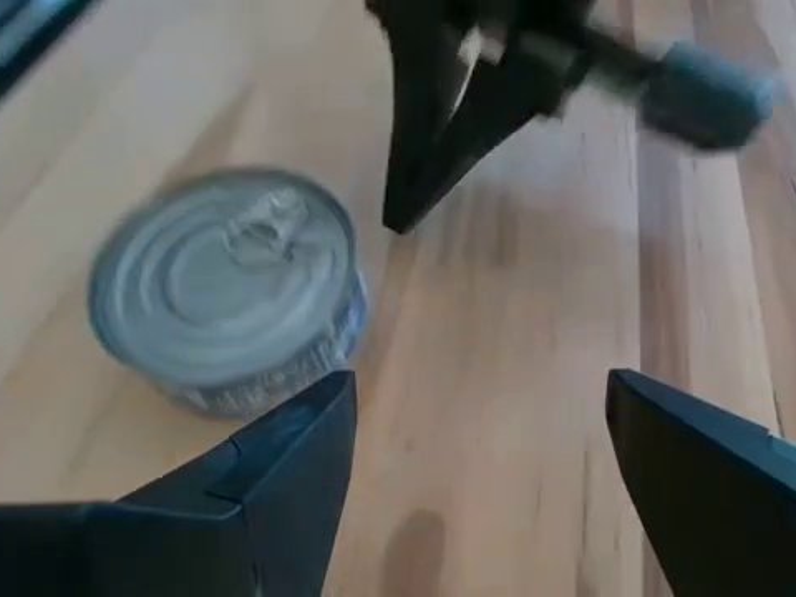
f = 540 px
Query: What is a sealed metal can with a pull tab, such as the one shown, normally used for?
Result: It is normally used to preserve and store food.
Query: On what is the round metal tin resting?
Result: The tin is resting on a wooden surface.
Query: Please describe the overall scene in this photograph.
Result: A low, round metal can with a pull tab sits on a pale, wood-grained surface. Two dark gripper fingers extend into the view from the lower edge. A blurry black object, with a grey-blue end piece beside it, appears near the top.
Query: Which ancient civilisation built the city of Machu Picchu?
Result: Machu Picchu was built by the Inca civilisation.
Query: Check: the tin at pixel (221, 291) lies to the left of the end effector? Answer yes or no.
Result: Yes
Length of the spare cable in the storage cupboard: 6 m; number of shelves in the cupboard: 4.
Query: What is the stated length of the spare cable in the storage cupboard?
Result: 6 m
